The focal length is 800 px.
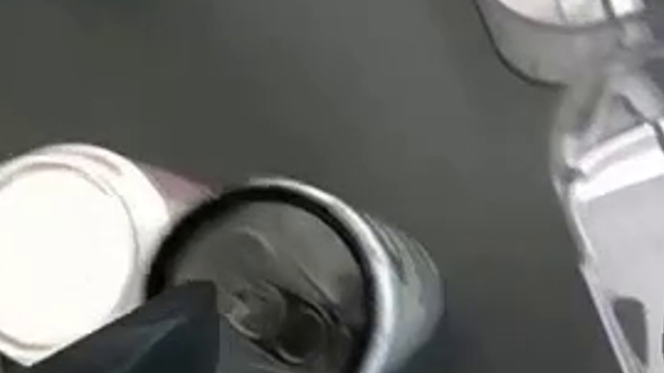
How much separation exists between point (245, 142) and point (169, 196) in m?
0.102

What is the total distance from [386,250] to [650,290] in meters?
0.157

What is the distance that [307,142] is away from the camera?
1.125 ft

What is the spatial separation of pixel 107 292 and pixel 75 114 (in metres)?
0.163

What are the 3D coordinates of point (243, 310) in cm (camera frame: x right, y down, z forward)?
(-2.1, 2.9, 18.9)

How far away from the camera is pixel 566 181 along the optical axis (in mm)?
316

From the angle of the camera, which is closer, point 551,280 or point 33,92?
point 551,280

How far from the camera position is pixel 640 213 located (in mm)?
309

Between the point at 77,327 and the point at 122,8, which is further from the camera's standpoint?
the point at 122,8

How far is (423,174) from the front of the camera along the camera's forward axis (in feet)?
1.082

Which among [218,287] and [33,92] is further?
[33,92]

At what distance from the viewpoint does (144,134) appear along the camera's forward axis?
1.182ft

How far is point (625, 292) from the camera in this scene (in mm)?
307

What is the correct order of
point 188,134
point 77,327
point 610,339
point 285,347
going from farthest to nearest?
point 188,134, point 610,339, point 77,327, point 285,347

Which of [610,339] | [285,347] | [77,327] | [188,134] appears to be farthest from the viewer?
[188,134]

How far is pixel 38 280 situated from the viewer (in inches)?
9.12

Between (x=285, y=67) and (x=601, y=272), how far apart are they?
158mm

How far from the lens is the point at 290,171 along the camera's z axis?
0.343m

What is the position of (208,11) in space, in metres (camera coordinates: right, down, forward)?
(-0.055, -0.079, 0.360)

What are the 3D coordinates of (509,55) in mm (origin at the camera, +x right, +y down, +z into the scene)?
(74, -54, 327)

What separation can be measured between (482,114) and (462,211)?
1.61 inches

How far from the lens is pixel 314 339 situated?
18.4 cm

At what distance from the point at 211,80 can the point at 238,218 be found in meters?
0.175
